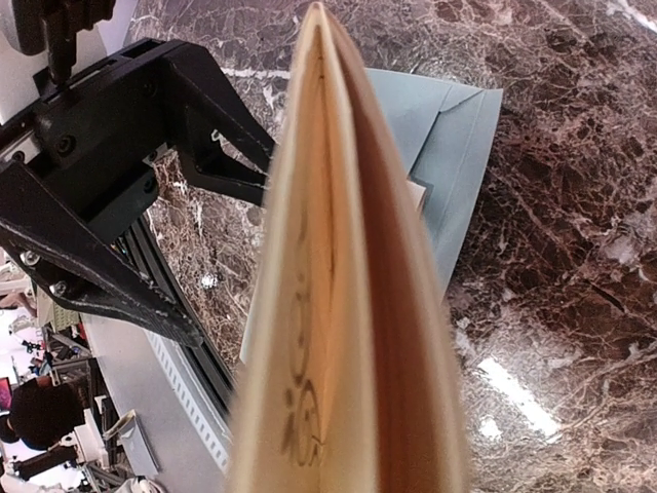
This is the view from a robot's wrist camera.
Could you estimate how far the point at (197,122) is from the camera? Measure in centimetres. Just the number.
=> 13.1
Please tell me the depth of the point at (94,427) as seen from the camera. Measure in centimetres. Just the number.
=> 76.2
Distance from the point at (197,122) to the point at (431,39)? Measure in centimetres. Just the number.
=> 11.5
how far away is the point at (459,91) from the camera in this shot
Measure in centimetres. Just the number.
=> 13.8
